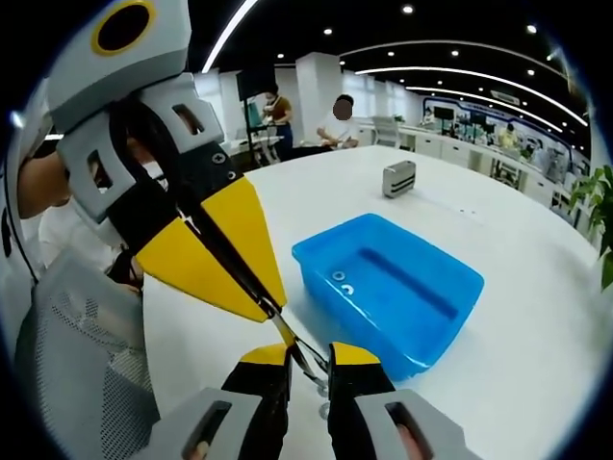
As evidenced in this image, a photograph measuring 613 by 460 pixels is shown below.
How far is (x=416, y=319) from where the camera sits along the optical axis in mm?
168

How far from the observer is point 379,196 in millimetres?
432

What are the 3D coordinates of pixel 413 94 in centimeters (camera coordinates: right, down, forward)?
(334.0, -438.3, 472.9)

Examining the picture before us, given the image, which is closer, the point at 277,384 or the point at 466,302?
the point at 277,384

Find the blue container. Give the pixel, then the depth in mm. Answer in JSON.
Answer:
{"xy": [437, 331], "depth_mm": 151}

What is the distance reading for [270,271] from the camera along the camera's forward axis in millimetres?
68

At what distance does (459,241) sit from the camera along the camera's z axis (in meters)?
0.270

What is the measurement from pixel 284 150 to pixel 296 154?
0.756ft

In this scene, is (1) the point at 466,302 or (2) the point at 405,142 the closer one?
(1) the point at 466,302

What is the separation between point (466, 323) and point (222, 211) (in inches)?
9.54

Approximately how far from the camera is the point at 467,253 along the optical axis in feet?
0.793

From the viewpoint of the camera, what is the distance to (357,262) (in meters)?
0.254

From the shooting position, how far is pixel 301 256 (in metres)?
0.196

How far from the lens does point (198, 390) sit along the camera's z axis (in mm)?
123

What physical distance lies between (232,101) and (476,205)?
4.646 metres

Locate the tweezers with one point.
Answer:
[285,329]

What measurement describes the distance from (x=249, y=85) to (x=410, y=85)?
5770 mm

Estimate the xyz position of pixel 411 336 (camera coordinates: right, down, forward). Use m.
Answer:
(0.100, 0.100, 0.155)

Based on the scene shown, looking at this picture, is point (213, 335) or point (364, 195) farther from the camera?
point (364, 195)
